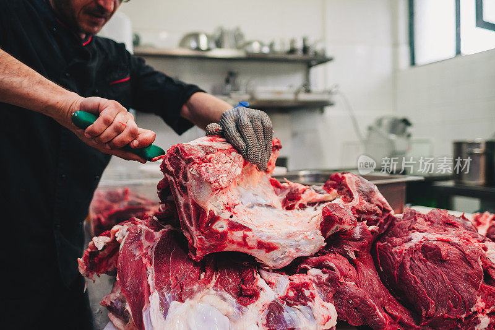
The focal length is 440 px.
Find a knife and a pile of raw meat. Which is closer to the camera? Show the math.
Knife: pixel (140, 151), depth ≈ 75.6 cm
Pile of raw meat: pixel (117, 208), depth ≈ 120.1 cm
Depths: 75.6 < 120.1
Closer to the camera: knife
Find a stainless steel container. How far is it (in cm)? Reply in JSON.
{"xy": [378, 179], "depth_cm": 116.3}
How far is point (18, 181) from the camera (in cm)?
100.2
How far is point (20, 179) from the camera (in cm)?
100.4
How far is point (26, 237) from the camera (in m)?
1.021
